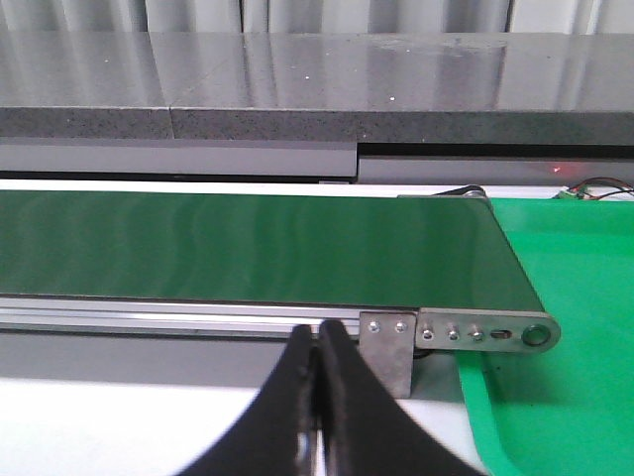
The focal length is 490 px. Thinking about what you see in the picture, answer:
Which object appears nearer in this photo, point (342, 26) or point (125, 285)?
point (125, 285)

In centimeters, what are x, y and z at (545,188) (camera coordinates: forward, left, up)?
(59.6, -28.1, 4.6)

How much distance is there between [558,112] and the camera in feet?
1.81

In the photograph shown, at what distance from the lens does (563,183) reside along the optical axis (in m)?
0.61

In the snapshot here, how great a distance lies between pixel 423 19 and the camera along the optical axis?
1.06 m

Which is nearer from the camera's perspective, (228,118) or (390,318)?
(390,318)

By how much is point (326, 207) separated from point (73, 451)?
0.24m

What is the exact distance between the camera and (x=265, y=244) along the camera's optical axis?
1.181 feet

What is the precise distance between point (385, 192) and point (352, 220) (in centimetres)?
21.7

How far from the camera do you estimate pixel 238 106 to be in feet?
1.91

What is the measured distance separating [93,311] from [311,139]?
34.7 centimetres

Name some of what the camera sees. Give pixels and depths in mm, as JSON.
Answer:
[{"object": "green tray", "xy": [565, 298], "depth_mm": 408}]

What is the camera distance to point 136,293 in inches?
12.17

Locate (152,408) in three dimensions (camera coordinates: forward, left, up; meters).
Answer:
(0.320, 0.105, -0.118)

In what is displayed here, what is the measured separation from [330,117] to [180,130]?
7.11 inches

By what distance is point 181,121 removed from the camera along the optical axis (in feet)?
1.91

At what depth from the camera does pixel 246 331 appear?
0.31 metres

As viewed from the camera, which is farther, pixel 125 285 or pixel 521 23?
pixel 521 23
